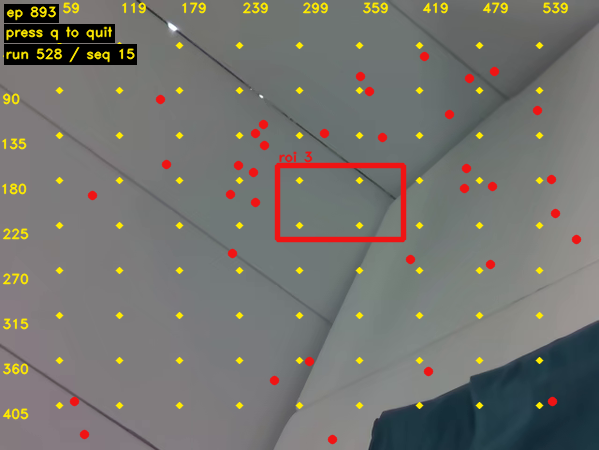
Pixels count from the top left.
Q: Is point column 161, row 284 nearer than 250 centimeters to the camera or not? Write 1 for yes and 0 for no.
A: 1
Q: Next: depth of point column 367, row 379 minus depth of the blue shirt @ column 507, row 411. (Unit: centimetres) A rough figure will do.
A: Looks like 33 centimeters.
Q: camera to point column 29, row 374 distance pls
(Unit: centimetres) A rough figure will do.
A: Approximately 91 centimeters.
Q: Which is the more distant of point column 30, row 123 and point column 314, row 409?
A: Point column 30, row 123 is the more distant one.
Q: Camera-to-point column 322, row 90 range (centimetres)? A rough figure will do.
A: It's 124 centimeters away.
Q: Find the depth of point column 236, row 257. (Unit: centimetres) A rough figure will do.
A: Close to 115 centimeters.
